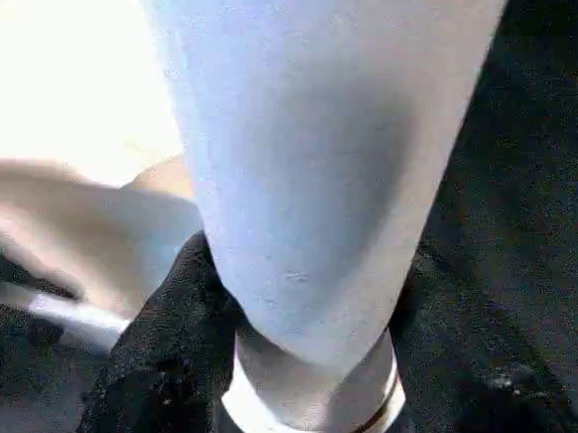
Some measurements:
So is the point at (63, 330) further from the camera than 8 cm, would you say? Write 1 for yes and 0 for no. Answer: 1
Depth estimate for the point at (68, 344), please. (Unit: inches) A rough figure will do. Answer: Approximately 6 in
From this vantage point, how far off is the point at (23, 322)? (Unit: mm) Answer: Approximately 166 mm
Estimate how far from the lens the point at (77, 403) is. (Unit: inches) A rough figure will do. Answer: Approximately 6 in
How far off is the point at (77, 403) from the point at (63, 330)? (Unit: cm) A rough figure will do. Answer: Approximately 3 cm
